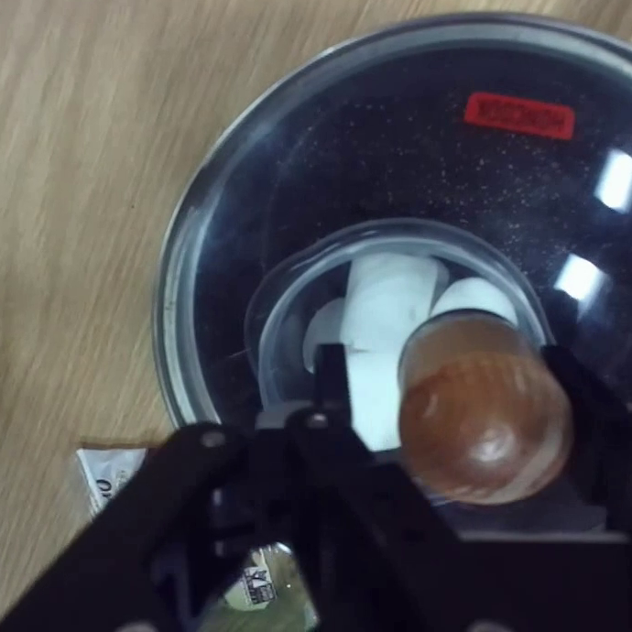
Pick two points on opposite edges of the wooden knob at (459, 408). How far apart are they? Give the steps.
True size ≈ 3.5 cm
Edges: (400, 408), (569, 408)
Size in the image = 569 − 400 = 169 px
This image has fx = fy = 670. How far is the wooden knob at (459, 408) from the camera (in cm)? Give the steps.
Distance = focal length × true size / size in the image = 670 × 3.5 / 169 = 13.9 cm
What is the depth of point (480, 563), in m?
0.080
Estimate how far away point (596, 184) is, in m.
0.176
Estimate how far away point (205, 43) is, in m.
0.246
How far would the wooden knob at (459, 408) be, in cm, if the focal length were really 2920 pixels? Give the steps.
Distance = focal length × true size / size in the image = 2920 × 3.5 / 169 = 60.5 cm
